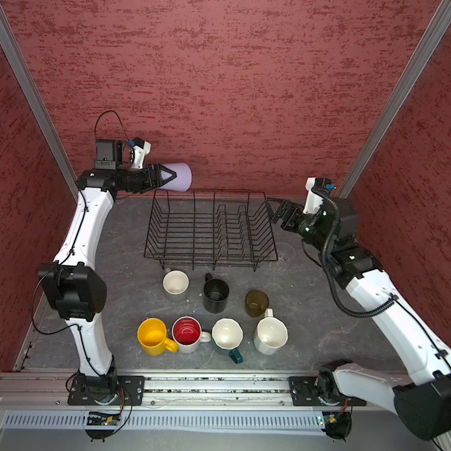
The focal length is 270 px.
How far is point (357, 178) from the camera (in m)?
1.157
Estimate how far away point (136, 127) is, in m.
0.999
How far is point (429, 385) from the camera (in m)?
0.401
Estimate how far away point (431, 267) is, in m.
0.790
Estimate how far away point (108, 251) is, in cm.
106.6
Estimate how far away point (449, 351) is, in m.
0.412
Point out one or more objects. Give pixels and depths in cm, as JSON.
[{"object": "black mug", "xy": [215, 291], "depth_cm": 91.3}, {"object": "white mug green handle", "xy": [227, 332], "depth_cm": 81.8}, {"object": "aluminium front rail", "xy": [24, 388], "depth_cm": 76.6}, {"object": "white mug grey outside", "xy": [174, 281], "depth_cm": 90.9}, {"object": "white mug red inside", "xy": [187, 332], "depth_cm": 85.6}, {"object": "yellow mug", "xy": [152, 333], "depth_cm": 84.0}]
